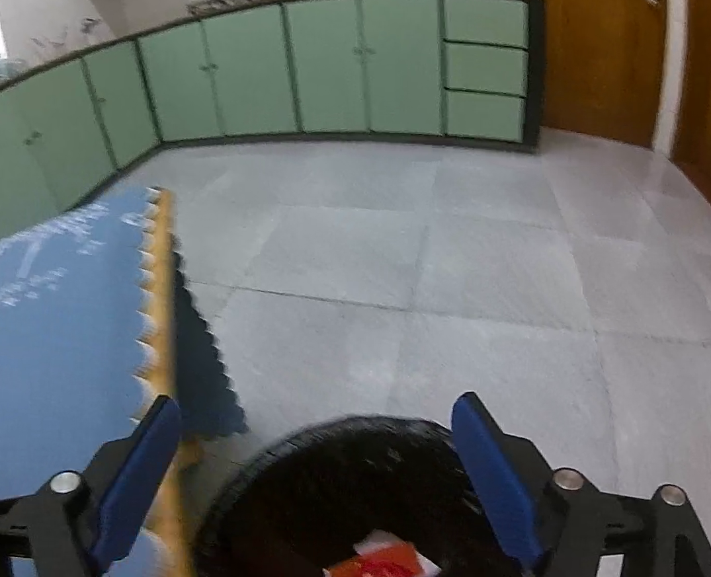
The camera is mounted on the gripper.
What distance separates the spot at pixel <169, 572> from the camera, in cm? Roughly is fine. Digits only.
14
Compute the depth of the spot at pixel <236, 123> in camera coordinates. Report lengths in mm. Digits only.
2041
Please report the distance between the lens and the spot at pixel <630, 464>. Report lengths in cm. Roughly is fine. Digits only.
63
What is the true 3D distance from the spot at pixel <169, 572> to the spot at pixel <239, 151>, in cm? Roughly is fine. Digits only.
213
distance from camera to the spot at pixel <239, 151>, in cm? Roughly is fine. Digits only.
201
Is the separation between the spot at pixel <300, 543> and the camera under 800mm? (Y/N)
Y.
